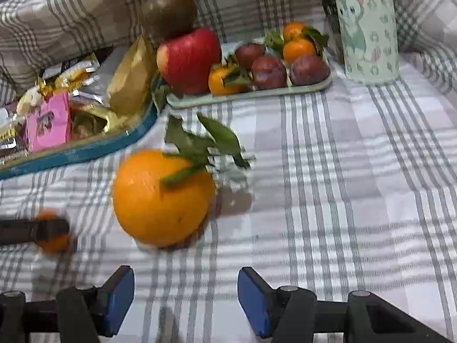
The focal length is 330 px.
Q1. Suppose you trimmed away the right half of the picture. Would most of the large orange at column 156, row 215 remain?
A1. Yes.

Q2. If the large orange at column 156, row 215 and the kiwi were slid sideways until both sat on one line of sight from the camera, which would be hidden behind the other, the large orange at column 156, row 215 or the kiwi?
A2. The kiwi.

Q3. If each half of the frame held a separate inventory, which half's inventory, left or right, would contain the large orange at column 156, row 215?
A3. Left.

